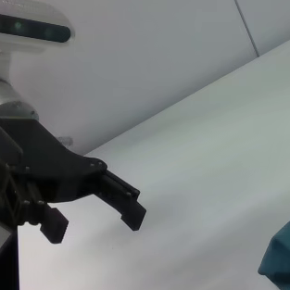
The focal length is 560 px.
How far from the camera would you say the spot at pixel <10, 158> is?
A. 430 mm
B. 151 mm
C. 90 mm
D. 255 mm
A. 430 mm
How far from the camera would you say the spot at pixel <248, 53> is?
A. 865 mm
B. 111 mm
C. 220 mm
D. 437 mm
A. 865 mm
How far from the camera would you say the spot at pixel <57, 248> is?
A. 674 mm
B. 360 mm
A. 674 mm
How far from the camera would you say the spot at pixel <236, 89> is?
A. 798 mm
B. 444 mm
A. 798 mm
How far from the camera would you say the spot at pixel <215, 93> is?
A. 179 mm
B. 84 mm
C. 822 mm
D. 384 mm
C. 822 mm
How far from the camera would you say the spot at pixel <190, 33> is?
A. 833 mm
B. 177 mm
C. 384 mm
A. 833 mm
